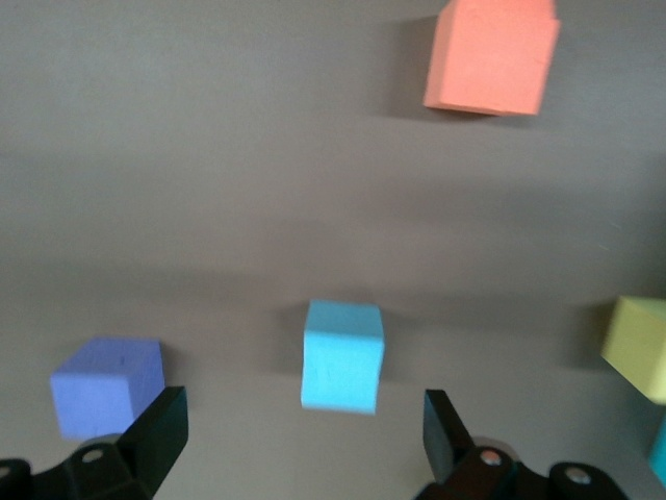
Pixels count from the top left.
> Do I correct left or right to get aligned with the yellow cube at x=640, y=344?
I'm going with right.
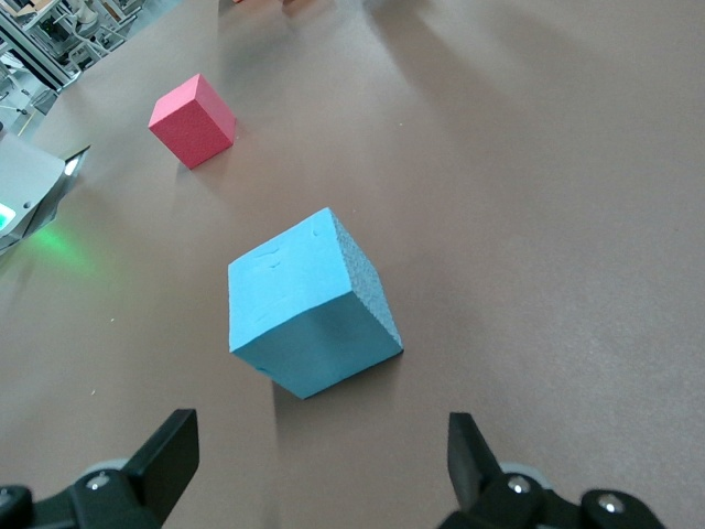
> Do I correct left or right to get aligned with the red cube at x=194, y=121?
I'm going with left.
